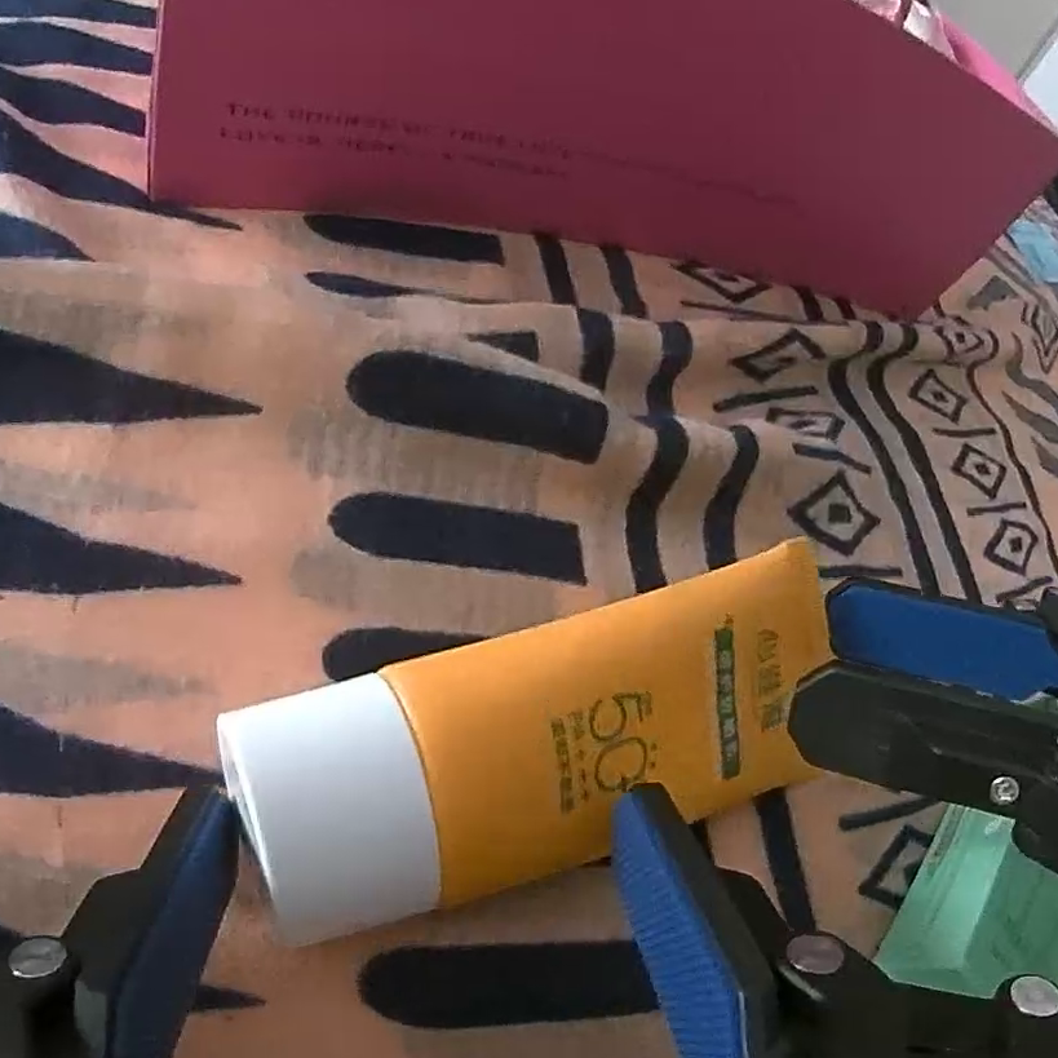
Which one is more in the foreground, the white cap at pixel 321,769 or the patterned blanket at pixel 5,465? white cap
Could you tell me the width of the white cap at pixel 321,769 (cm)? 2.6
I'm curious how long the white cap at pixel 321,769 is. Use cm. 3.7
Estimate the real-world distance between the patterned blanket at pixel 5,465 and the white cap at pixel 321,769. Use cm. 9.1
